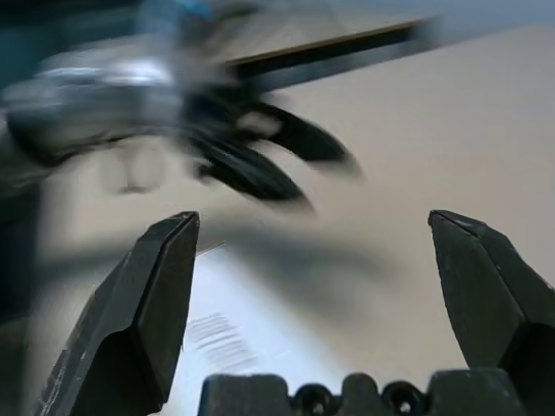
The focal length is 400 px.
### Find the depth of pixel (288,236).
Approximately 392 millimetres

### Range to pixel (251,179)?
Approximately 292 millimetres

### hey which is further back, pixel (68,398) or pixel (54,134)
Pixel (54,134)

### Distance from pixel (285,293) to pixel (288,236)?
Approximately 81 millimetres

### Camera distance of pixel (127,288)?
Approximately 84 millimetres

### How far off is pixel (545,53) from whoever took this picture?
Approximately 852 millimetres

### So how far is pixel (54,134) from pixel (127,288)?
Approximately 273 millimetres

